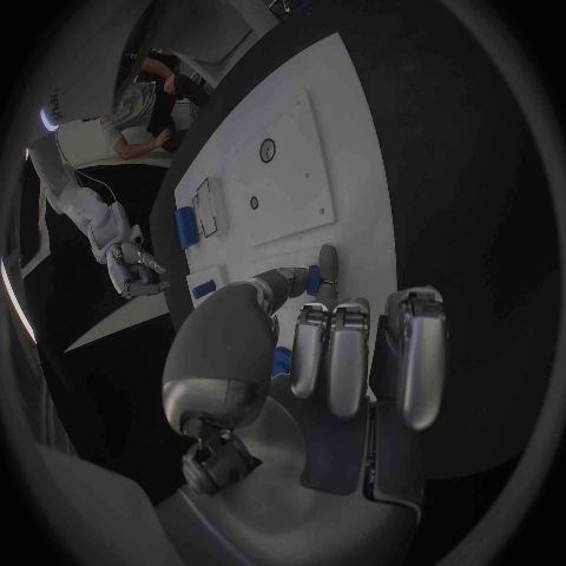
Q1. Quick one: depth of the spot at column 184, row 198?
A1. About 27.8 centimetres from the camera.

Q2. Quick one: depth of the spot at column 376, row 250?
A2. About 12.7 centimetres from the camera.

Q3. Quick one: depth of the board near column 288, row 177?
A3. About 14.5 centimetres from the camera.

Q4. Quick one: depth of the spot at column 382, row 244?
A4. About 12.3 centimetres from the camera.

Q5. Quick one: depth of the spot at column 209, row 137?
A5. About 21.0 centimetres from the camera.

Q6. Quick one: depth of the spot at column 298, row 197?
A6. About 14.5 centimetres from the camera.

Q7. farther from camera: the spot at column 192, row 228 than the spot at column 204, row 190?
A7. yes

